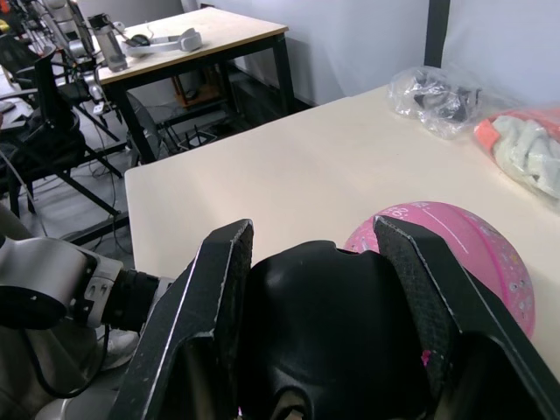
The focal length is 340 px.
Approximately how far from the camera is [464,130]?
675mm

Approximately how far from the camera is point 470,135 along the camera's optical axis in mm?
671

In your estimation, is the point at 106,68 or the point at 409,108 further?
the point at 106,68

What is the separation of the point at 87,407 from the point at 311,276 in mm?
511

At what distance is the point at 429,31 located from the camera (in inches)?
39.79

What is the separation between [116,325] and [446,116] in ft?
2.248

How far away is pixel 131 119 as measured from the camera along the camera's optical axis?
1.489m

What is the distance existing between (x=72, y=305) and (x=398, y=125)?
0.705 metres

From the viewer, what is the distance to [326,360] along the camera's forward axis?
0.065 metres

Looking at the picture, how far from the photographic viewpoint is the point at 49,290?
30.5cm

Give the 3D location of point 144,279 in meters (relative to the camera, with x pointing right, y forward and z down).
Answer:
(-0.139, 0.352, 0.076)

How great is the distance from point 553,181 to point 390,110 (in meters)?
0.418

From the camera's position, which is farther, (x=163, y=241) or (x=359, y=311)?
(x=163, y=241)

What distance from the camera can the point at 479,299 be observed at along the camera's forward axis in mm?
61

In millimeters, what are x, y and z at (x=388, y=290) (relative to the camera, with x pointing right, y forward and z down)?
(25, 77, 19)

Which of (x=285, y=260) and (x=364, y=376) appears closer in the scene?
(x=364, y=376)

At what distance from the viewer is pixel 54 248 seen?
326 millimetres
